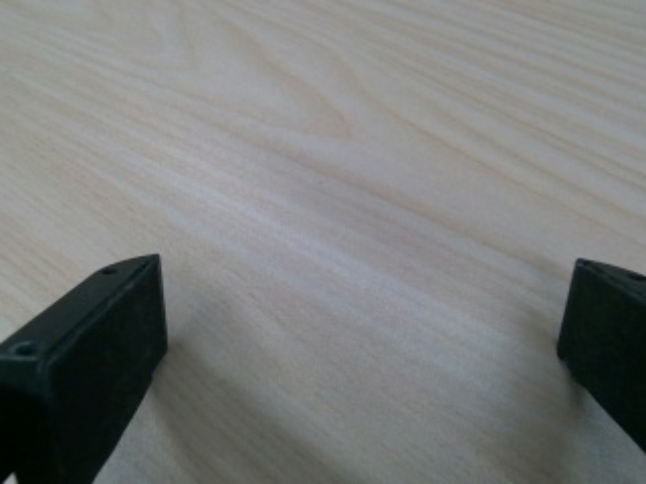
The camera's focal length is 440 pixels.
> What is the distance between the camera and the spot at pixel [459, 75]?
Close to 0.140 m.
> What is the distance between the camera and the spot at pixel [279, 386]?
Close to 0.096 m.
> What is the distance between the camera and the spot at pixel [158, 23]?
Close to 0.152 m.
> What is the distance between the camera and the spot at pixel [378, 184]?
Close to 0.121 m.
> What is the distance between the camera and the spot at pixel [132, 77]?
Close to 0.139 m.
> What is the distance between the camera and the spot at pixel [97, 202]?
Close to 0.117 m.
